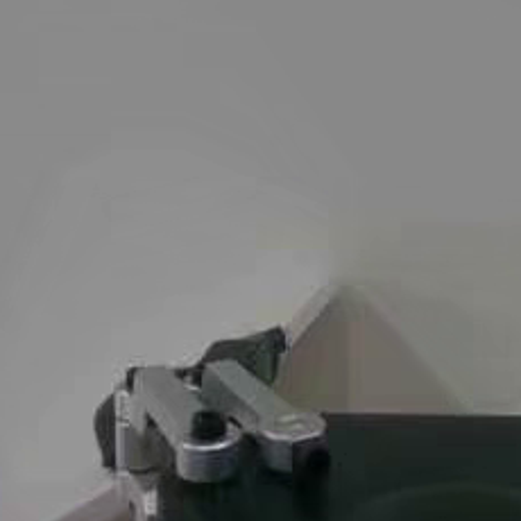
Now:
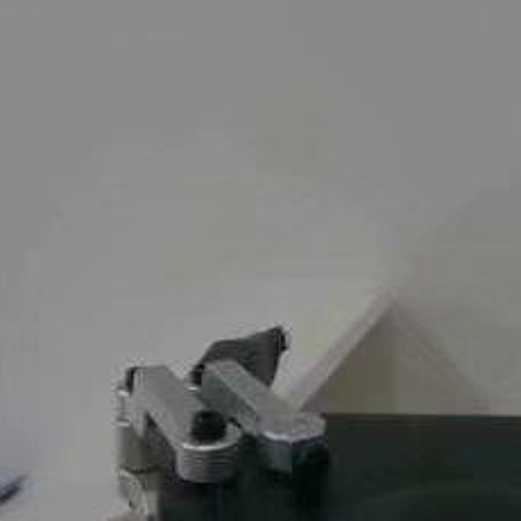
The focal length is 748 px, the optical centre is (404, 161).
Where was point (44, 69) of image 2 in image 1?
out of view
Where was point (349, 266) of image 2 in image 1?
[300, 253]
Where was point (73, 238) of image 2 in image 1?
[21, 242]
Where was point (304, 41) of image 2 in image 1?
[244, 34]
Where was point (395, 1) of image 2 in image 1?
out of view
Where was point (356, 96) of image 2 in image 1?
[298, 85]
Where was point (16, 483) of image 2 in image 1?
out of view
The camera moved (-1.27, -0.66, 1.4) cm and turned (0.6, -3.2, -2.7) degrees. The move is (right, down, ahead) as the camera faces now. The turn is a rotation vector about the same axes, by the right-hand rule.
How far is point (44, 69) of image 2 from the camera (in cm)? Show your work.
Match in image 1: out of view, so can't triangulate
Depth by eye ≈ 76.8 cm
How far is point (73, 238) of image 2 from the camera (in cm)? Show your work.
Match in image 1: (21, 242)
Lens distortion: small
Corrected for the turn = (21, 242) rotated by (-0.6, 3.2, 2.7) degrees = (68, 231)
Disparity in y = 231 − 238 = -7 px, too small to triangulate
Depth by eye ≈ 81.2 cm
